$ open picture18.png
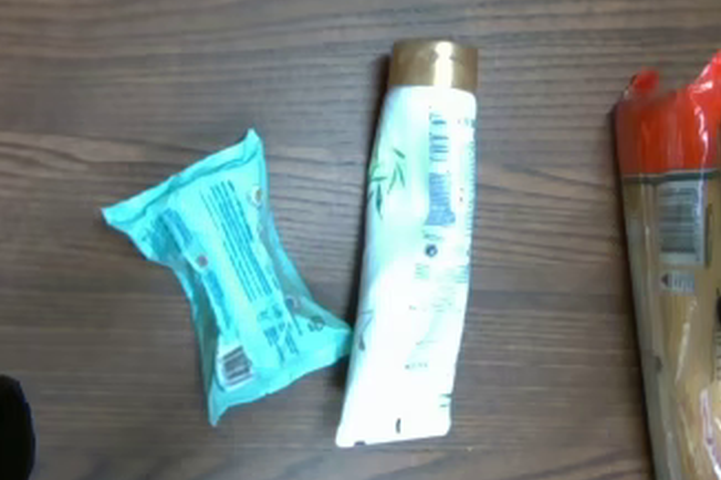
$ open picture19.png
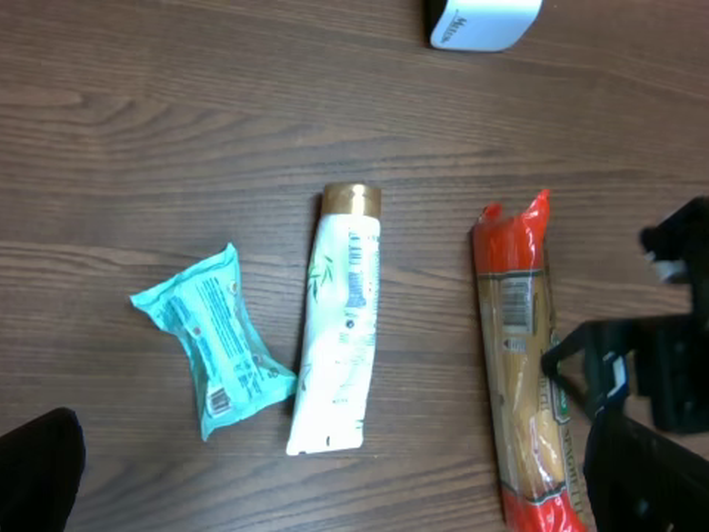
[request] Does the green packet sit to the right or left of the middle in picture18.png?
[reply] left
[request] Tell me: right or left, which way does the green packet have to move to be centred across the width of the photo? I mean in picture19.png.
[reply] right
